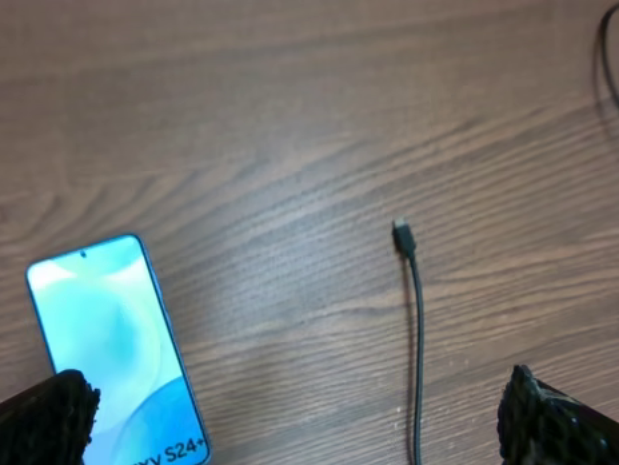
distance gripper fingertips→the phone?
About 231 mm
